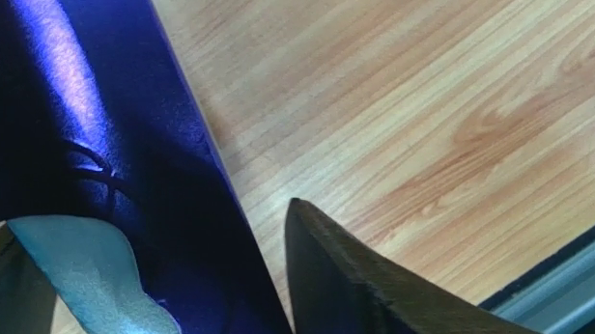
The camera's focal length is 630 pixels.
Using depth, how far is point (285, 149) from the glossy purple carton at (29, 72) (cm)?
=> Roughly 9.8 centimetres.
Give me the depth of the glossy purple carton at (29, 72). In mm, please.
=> I'd estimate 78 millimetres.
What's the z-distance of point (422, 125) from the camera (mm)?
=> It's roughly 189 millimetres from the lens.
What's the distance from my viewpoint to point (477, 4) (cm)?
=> 17.7 centimetres from the camera.
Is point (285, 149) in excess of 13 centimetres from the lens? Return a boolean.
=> true
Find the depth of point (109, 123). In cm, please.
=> Close to 8.7 centimetres.
